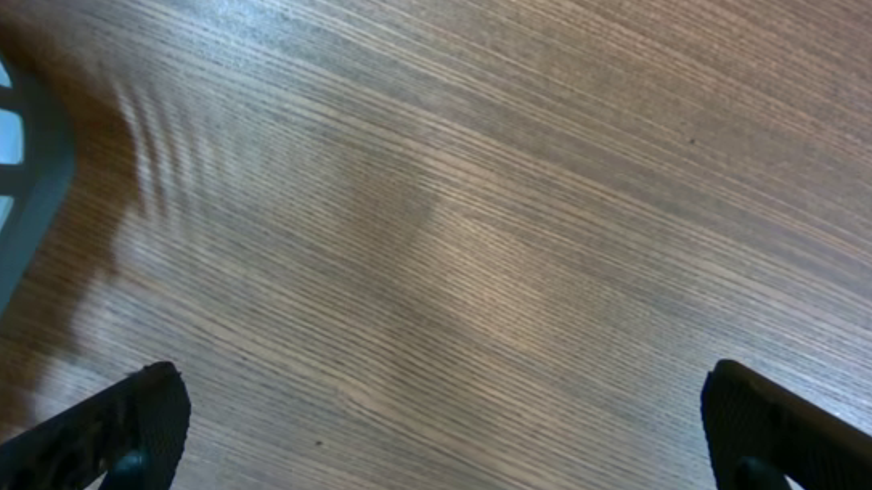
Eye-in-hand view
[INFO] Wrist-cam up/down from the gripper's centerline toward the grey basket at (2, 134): up
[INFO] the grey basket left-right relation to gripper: left
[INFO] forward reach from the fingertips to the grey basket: 9 centimetres
